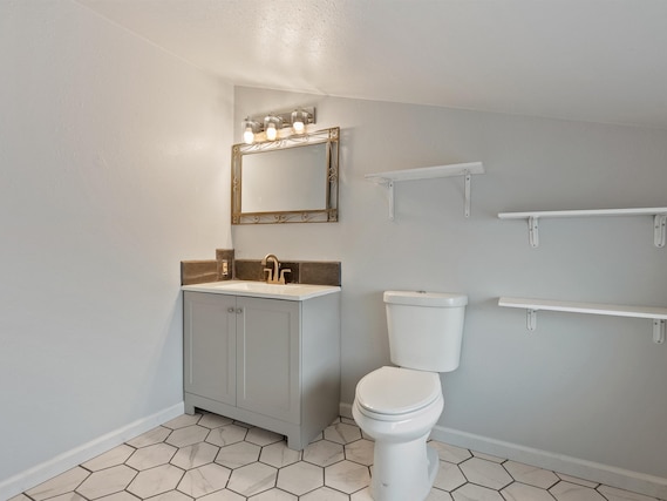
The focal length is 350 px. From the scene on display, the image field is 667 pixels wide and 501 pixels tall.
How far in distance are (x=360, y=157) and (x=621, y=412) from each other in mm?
1805

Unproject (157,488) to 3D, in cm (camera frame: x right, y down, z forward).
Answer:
(-76, 103, 153)

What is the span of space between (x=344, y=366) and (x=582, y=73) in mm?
1832

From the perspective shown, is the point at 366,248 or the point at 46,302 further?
the point at 366,248

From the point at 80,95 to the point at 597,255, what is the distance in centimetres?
253

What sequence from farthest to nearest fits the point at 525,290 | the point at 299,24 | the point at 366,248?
the point at 366,248
the point at 525,290
the point at 299,24

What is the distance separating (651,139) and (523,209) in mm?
553

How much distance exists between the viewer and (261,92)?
2.49 metres

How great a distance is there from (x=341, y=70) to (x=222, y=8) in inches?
23.4

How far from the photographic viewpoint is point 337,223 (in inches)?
87.4

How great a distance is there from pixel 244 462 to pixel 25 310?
1.20 meters

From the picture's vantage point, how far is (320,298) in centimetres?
199

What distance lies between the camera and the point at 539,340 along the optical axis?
1695 millimetres

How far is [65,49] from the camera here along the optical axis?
1646 millimetres

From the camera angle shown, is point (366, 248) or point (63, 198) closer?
point (63, 198)

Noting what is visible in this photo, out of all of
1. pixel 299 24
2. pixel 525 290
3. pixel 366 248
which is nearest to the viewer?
pixel 299 24

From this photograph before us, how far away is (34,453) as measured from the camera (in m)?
1.57

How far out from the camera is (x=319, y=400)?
1.98 metres

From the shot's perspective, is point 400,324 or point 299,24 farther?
point 400,324

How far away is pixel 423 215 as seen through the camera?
196 centimetres

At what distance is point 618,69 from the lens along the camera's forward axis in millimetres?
1129

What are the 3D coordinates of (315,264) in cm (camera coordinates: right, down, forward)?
(-11, 9, 227)

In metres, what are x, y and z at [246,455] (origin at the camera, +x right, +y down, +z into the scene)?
(-0.44, 1.04, 1.79)
